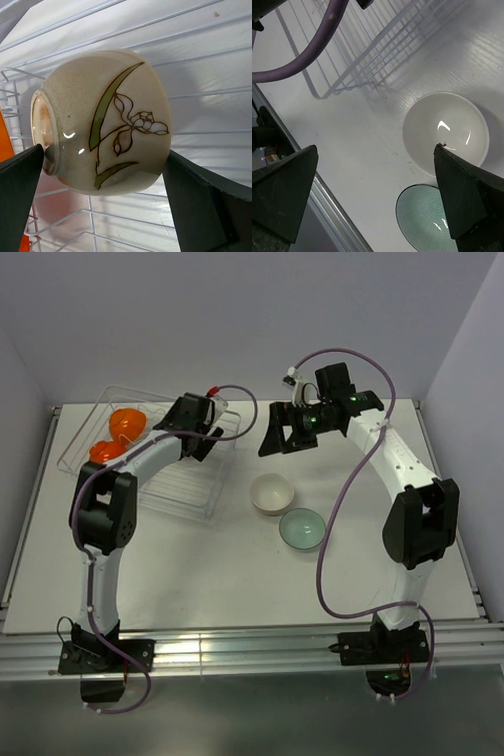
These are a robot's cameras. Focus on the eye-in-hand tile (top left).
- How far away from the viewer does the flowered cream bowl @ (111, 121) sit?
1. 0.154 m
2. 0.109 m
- 2. 0.109 m
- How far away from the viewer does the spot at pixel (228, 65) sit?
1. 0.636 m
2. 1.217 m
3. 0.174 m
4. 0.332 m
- 3. 0.174 m
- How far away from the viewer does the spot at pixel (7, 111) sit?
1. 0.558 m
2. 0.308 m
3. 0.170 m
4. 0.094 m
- 2. 0.308 m
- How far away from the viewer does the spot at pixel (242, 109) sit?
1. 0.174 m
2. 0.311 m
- 1. 0.174 m
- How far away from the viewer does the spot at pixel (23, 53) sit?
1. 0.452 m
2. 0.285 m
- 2. 0.285 m
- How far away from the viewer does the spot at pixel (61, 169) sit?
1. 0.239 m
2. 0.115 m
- 2. 0.115 m
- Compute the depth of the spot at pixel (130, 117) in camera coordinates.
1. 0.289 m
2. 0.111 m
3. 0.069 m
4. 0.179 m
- 2. 0.111 m
